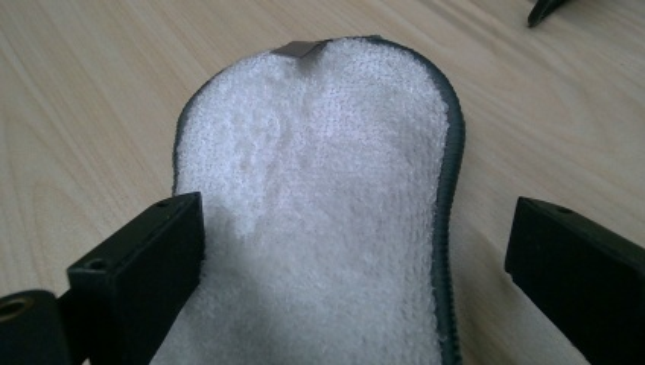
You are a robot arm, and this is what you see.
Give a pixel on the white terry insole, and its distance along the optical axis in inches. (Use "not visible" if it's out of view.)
320,221, 4.2in
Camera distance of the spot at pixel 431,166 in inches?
From the viewpoint of this photo, the spot at pixel 431,166 is 4.3in away.
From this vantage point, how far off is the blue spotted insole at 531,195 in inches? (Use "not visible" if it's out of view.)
not visible
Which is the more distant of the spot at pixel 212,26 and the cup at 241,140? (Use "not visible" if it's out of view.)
not visible
